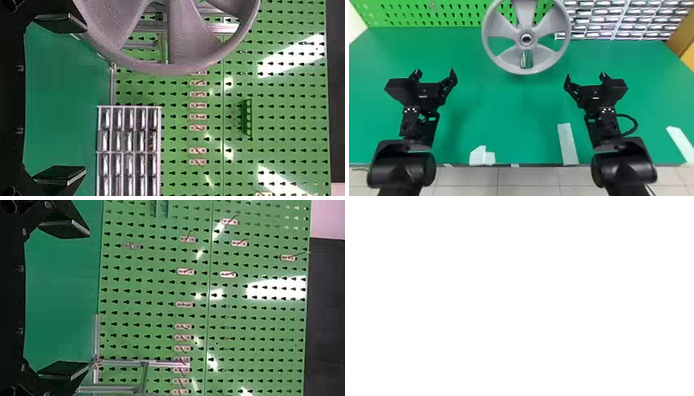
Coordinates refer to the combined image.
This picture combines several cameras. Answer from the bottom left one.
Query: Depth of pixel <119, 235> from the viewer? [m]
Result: 0.803 metres
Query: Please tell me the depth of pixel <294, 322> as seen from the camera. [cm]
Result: 86.0 centimetres
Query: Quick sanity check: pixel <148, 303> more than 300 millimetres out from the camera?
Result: yes
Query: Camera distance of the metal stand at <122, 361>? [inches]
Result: 30.3 inches
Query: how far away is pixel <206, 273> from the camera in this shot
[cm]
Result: 83.2 centimetres
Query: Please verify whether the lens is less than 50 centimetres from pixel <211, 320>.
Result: no
